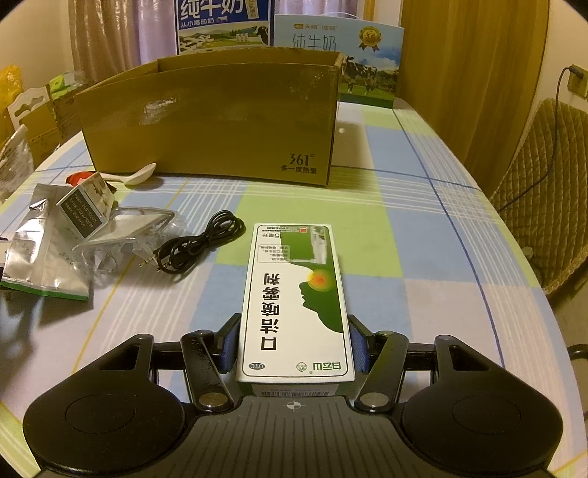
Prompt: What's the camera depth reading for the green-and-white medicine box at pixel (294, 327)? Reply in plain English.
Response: That's 122 millimeters.

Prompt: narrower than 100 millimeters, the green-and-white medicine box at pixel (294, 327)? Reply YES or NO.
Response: YES.

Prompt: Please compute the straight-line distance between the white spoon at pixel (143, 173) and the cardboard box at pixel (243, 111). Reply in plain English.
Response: Roughly 139 millimeters in a straight line.

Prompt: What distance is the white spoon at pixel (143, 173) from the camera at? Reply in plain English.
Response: I'd say 279 millimeters.

